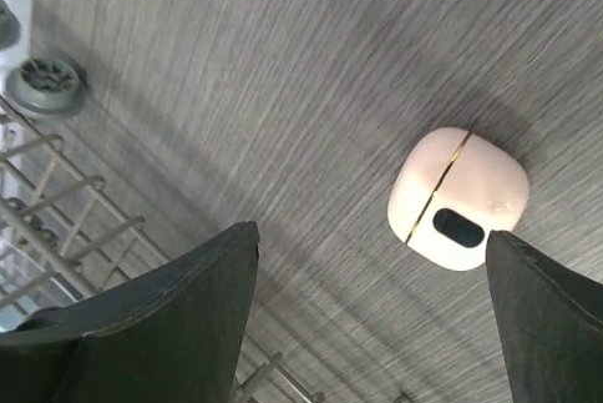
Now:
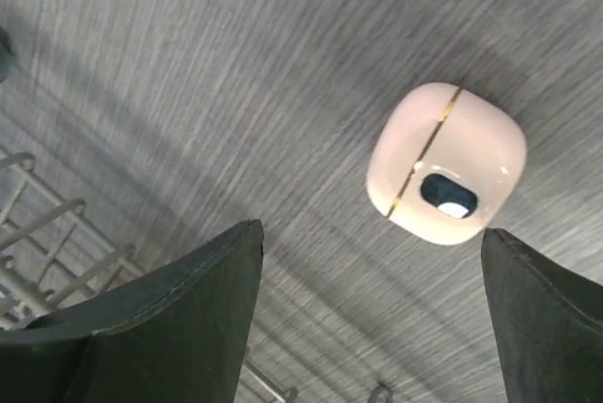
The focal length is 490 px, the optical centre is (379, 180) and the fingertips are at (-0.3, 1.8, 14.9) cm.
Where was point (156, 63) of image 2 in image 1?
[208, 99]
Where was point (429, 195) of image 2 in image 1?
[441, 226]
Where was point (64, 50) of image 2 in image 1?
[131, 86]
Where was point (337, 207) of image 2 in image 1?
[363, 231]
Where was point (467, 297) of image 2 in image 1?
[481, 317]
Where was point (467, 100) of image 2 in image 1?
[476, 143]
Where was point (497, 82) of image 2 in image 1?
[504, 128]
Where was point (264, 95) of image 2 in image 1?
[301, 130]
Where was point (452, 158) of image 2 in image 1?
[462, 194]
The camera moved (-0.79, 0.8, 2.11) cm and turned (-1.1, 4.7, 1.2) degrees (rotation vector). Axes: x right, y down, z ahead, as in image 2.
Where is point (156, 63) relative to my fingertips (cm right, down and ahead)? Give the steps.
Match in image 1: (208, 99)
Lens distortion: small
With the camera's turn undone = (208, 99) rotated by (1.1, -4.7, -1.2) degrees = (159, 91)
Disparity in y = 91 − 63 = 28 px
Pixels from centre = 91 − 180 = -89 px
Depth = (focal length × move down − pixels from centre × move ahead) / disparity = (490 × 0.8 − (-89) × 2.11) / 28 = (392 − (-187.79)) / 28 = 579.79 / 28 = 20.7 cm
Right of the camera = (x − centre x) × depth / focal length = (156 − 379) × 20.7 / 490 = -9.4 cm
Down from the camera = (y − centre y) × depth / focal length = (63 − 180) × 20.7 / 490 = -4.9 cm
From the fingertips = (right, down, depth) − fingertips = (-9.4, -4.9, 20.7) − (-0.3, 1.8, 14.9) = (-9.1, -6.7, 5.8) cm
Is that point where the fingertips would close? no
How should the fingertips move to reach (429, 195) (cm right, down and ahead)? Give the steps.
Match in image 1: (441, 226)
Lens distortion: small
With the camera's turn undone = (441, 226) rotated by (1.1, -4.7, -1.2) degrees = (401, 215)
Disparity in x = 401 − 429 = -28 px
Pixels from centre = 401 − 379 = 22 px
Depth = (focal length × move right − pixels from centre × move ahead) / disparity = (490 × (-0.79) − 22 × 2.11) / (-28) = (-387.1 − 46.42) / (-28) = -433.52 / (-28) = 15.5 cm
Right of the camera = (x − centre x) × depth / focal length = (429 − 379) × 15.5 / 490 = 1.6 cm
Down from the camera = (y − centre y) × depth / focal length = (195 − 180) × 15.5 / 490 = 0.5 cm
From the fingertips = (right, down, depth) − fingertips = (1.6, 0.5, 15.5) − (-0.3, 1.8, 14.9) = (1.9, -1.3, 0.6) cm
Is that point where the fingertips would close? maybe
